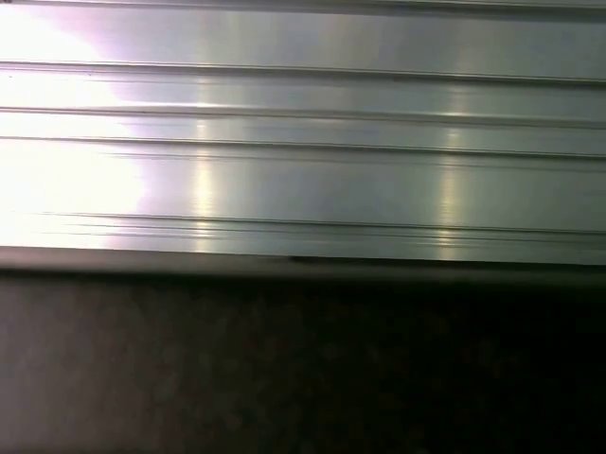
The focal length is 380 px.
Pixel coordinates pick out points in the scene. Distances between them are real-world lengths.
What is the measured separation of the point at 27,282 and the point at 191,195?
84 mm

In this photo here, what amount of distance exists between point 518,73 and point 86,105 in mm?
231

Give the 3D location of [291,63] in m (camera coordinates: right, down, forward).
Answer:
(-0.006, -0.090, 0.199)

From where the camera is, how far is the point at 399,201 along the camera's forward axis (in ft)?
0.640

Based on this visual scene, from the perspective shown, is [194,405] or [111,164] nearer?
[194,405]

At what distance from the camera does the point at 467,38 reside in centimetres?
19.6

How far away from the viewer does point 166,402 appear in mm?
163

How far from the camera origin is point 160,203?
20.1cm

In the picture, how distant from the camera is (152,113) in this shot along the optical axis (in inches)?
7.91

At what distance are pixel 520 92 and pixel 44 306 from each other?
0.842 feet

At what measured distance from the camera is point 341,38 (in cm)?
19.9

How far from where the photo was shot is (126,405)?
163 millimetres

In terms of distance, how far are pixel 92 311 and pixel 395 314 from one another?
134 millimetres

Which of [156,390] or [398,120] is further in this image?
[398,120]

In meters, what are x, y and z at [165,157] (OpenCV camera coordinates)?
(-0.074, -0.041, 0.202)

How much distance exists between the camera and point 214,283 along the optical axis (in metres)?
0.164

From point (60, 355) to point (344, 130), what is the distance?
0.566 feet

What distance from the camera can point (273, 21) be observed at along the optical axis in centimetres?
20.0

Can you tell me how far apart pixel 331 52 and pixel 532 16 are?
106 millimetres

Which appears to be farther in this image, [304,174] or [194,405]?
[304,174]

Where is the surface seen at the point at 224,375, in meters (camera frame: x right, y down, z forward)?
(-0.033, 0.062, 0.163)
